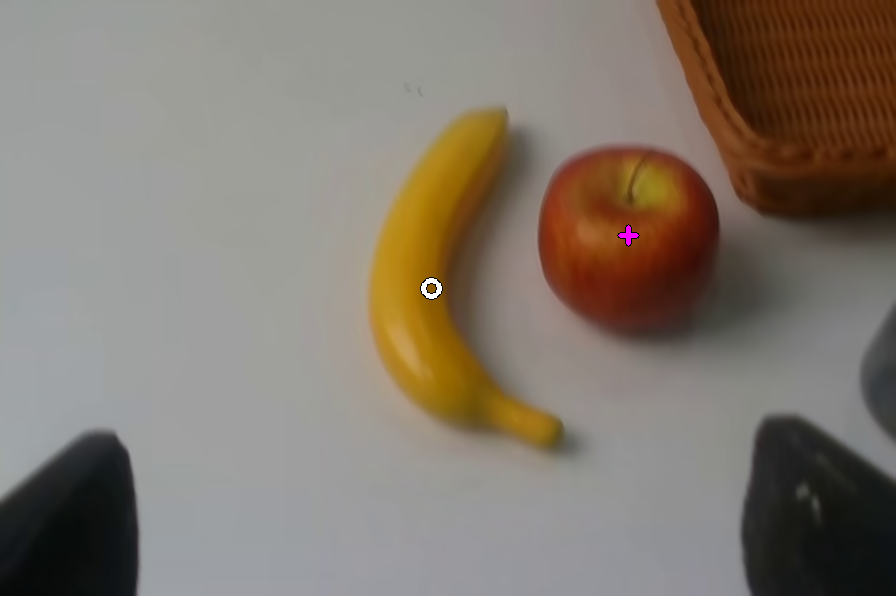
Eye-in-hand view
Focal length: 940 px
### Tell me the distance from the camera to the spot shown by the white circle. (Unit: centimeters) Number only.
42

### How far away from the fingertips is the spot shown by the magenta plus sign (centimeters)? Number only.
28

